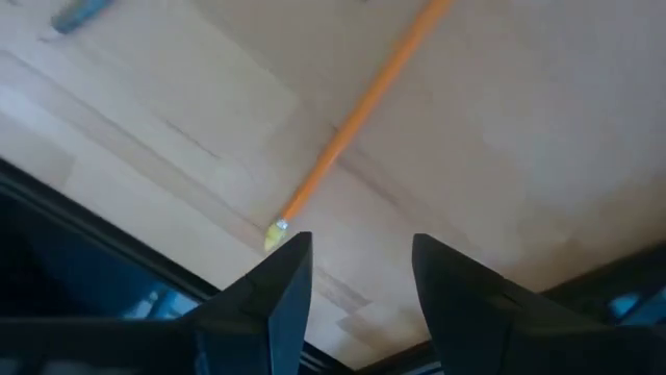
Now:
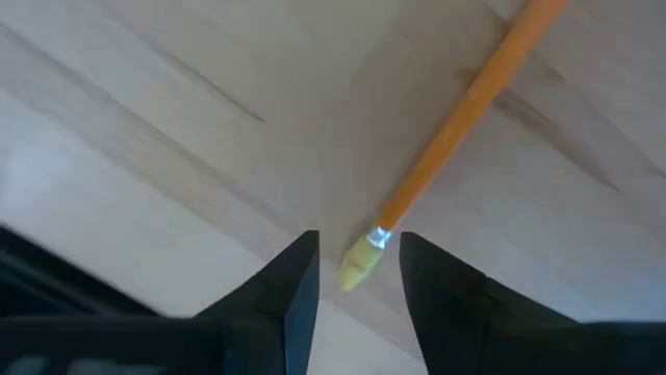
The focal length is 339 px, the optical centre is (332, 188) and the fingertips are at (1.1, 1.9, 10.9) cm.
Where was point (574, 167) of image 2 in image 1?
[379, 195]
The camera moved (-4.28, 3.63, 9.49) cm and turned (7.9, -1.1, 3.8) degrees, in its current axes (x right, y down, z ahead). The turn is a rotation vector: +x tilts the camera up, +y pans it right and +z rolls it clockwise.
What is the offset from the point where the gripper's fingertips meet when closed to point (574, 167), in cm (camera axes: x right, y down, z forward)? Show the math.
In image 1: (379, 195)
Lens distortion: small
Without the rotation = (379, 195) rotated by (-7.9, 1.1, -3.8) degrees = (388, 239)
Shift in x = 388 - 574 = -186 px
Pixels from centre = 388 - 332 = 56 px
Depth = (focal length * move right - pixels from centre * move ahead) / shift = (339 * (-4.28) - 56 * 9.49) / (-186) = (-1450.92 - 531.44) / (-186) = -1982.36 / (-186) = 10.7 cm
Right of the camera = (x - centre x) * depth / focal length = (574 - 332) * 10.7 / 339 = 7.6 cm
Down from the camera = (y - centre y) * depth / focal length = (167 - 188) * 10.7 / 339 = -0.7 cm
Offset = (right, down, depth) - fingertips = (7.6, -0.7, 10.7) - (1.1, 1.9, 10.9) = (6.5, -2.6, -0.2) cm
Between the fingers? no
